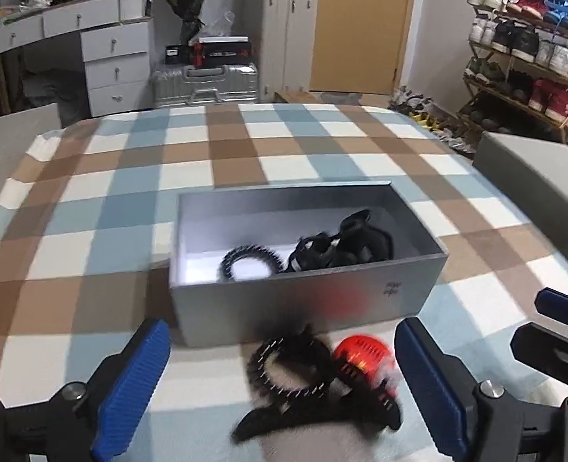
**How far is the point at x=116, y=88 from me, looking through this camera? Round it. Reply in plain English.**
I'd estimate 142 cm.

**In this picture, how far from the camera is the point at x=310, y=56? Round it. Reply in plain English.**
157 cm, roughly.

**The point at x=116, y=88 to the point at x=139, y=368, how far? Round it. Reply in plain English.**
Approximately 172 cm.

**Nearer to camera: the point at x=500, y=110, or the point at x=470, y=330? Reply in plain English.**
Pretty sure it's the point at x=470, y=330.

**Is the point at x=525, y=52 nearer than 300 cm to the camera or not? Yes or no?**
yes

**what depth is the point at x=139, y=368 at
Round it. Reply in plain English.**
It's about 9 cm away.

